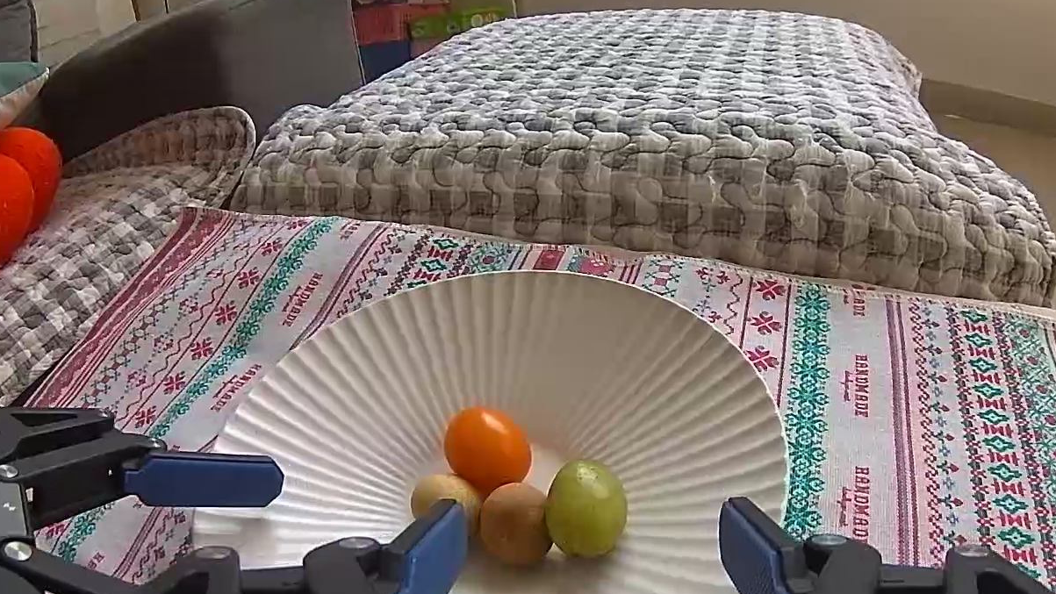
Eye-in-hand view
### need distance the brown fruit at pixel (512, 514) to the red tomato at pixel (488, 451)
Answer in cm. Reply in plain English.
The vector from the brown fruit at pixel (512, 514) to the red tomato at pixel (488, 451) has a length of 2.9 centimeters.

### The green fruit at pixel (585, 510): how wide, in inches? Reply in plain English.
The physical width of the green fruit at pixel (585, 510) comes out to 1.0 inches.

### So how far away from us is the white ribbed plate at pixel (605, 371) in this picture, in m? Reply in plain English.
The distance from the camera to the white ribbed plate at pixel (605, 371) is 0.268 meters.

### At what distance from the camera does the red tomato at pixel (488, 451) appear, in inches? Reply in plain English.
The z-distance from the camera to the red tomato at pixel (488, 451) is 9.1 inches.

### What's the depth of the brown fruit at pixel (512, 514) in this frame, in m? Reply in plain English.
The brown fruit at pixel (512, 514) lies at roughly 0.212 meters from the camera.

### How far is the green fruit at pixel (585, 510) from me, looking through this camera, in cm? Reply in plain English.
Relative to the camera, the green fruit at pixel (585, 510) sits at a depth of 20.1 centimeters.

